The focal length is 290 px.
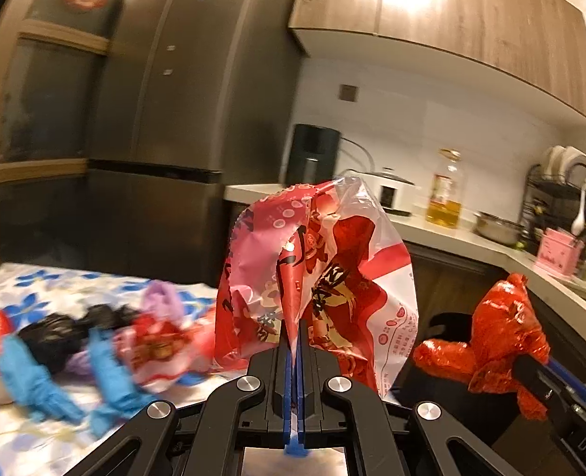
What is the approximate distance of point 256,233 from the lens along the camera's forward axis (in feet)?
0.464

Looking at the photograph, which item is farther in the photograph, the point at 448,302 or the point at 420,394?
the point at 448,302

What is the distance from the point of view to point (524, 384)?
115 millimetres

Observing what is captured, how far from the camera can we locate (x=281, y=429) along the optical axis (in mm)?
65

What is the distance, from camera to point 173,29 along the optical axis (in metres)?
0.781

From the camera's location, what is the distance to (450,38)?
0.823 metres

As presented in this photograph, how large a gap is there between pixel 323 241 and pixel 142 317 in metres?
0.182

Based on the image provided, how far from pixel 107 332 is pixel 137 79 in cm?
103.0

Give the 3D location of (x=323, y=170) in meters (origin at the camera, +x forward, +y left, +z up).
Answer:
(1.207, -0.129, 0.291)

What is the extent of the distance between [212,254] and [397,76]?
1238 mm

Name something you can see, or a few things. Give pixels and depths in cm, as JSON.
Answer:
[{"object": "black bag", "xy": [64, 335], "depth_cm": 20.2}]

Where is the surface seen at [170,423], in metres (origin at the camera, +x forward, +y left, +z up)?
(0.059, 0.033, -0.049)

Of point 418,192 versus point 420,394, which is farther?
point 418,192

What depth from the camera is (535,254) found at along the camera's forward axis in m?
0.994

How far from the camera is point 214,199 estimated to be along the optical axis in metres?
0.918

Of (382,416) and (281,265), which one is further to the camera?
(281,265)

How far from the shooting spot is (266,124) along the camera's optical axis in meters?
1.152

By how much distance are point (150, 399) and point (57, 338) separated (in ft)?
0.369
